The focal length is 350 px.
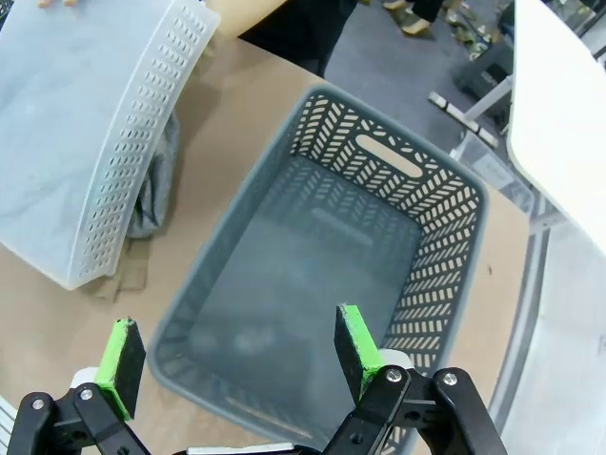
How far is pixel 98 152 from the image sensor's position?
24.4 cm

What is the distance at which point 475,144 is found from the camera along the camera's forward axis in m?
1.617

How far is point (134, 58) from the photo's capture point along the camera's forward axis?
233 mm

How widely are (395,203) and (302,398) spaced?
0.260 m

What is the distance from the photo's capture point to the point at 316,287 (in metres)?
0.385

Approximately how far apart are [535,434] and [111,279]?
5.320 feet

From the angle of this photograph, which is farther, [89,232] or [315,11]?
[315,11]

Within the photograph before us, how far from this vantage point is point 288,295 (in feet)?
1.228

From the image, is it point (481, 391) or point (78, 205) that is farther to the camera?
point (481, 391)

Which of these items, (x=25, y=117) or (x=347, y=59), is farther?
(x=347, y=59)

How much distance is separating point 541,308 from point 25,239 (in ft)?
6.522

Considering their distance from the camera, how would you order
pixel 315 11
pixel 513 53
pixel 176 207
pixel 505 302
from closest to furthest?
1. pixel 176 207
2. pixel 505 302
3. pixel 315 11
4. pixel 513 53

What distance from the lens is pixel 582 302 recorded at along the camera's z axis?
121.2cm

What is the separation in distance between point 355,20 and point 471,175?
6.456ft

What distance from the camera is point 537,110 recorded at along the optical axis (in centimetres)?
65.6

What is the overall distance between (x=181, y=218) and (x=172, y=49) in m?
0.187

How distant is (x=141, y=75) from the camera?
0.802 ft

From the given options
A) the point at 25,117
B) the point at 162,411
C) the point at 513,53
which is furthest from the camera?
the point at 513,53

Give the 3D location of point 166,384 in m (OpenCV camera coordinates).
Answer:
(-0.094, 0.107, 0.208)

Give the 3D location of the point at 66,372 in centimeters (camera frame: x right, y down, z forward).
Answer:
(-26.0, 15.7, 29.2)

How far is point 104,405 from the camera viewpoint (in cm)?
7.5

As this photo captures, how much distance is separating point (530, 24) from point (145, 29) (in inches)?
48.01

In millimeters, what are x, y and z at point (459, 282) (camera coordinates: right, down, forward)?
(150, 52, 306)
